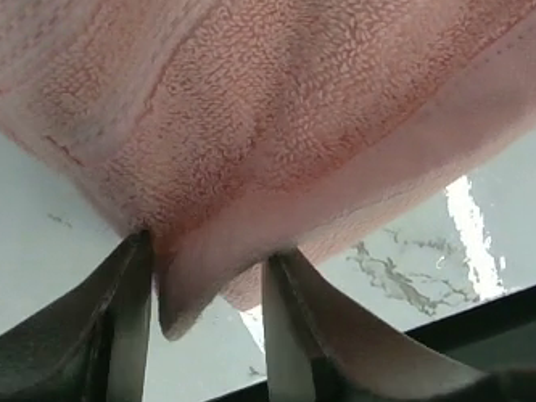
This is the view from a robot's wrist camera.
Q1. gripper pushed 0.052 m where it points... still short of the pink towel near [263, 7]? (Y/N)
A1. N

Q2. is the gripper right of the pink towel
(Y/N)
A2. N

